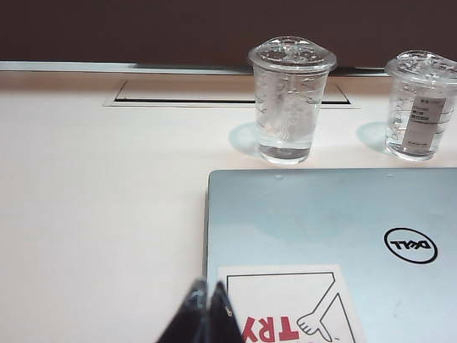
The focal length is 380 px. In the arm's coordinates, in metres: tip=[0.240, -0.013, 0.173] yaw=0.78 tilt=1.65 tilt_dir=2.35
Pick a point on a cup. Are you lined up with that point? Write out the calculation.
Cup: at (292, 67)
Going straight down, the gripper lands: below the image
Gap right in the image ≈ 0.053 m
Gap up in the image ≈ 0.315 m
Image right, in the arm's axes = (cos(yaw), sin(yaw)) = (cos(0.78), sin(0.78)) = (0.711, 0.703)
Image up, in the arm's axes = (-sin(yaw), cos(yaw)) = (-0.703, 0.711)
Move = gap right · image right + gap up · image up = 0.053 · (0.711, 0.703) + 0.315 · (-0.703, 0.711) = (-0.184, 0.261) m
Target = tip + move = (0.240, -0.013) + (-0.184, 0.261) = (0.056, 0.248) m
Distance to move = √((-0.184)² + 0.261²) = 0.319 m
Lined up (within 0.02 m)? 0.319 ≥ 0.02, so no
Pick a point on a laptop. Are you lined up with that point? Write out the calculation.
Laptop: at (418, 237)
Going straight down, the gripper lands: below the image
Gap right in the image ≈ 0.151 m
Gap up in the image ≈ 0.187 m
Image right, in the arm's axes = (cos(yaw), sin(yaw)) = (cos(0.78), sin(0.78)) = (0.711, 0.703)
Image up, in the arm's axes = (-sin(yaw), cos(yaw)) = (-0.703, 0.711)
Move = gap right · image right + gap up · image up = 0.151 · (0.711, 0.703) + 0.187 · (-0.703, 0.711) = (-0.024, 0.239) m
Target = tip + move = (0.240, -0.013) + (-0.024, 0.239) = (0.216, 0.226) m
Distance to move = √((-0.024)² + 0.239²) = 0.240 m
Lined up (within 0.02 m)? 0.240 ≥ 0.02, so no
